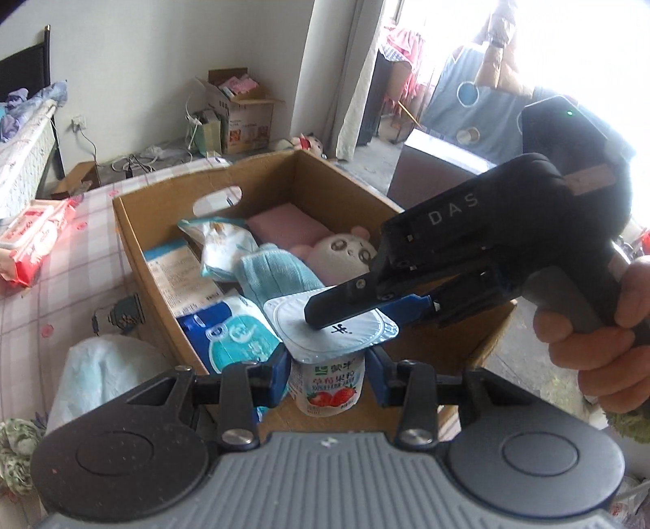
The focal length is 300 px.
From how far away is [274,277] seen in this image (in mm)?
317

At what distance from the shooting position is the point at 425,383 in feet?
0.279

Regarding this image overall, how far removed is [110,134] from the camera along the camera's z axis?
133.0 centimetres

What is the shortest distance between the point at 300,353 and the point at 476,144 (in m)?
2.397

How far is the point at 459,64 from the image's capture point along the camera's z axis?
172.8 cm

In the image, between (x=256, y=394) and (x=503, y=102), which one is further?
(x=503, y=102)

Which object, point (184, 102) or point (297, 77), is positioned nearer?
point (297, 77)

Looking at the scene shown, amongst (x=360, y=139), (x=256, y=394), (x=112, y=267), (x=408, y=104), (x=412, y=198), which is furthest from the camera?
(x=408, y=104)

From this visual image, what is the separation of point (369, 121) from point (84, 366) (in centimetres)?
216.8

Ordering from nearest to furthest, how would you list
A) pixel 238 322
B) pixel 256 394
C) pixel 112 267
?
pixel 256 394 < pixel 238 322 < pixel 112 267

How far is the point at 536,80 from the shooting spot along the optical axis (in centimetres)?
130.8

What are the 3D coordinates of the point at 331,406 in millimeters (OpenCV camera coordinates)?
(2, 65, 143)

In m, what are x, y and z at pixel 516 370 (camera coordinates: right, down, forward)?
(0.693, 0.344, 0.922)

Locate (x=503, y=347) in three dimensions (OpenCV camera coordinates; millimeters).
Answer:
(669, 266, 995)

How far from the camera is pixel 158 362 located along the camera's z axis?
0.199 metres

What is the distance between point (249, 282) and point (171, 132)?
1.843 m

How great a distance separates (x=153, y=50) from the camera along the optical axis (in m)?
1.150

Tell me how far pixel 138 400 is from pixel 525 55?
2178mm

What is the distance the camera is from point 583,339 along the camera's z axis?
0.325 feet

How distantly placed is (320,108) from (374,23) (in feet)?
1.971

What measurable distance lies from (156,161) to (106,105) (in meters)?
0.517

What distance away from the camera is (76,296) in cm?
29.6

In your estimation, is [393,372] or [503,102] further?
[503,102]
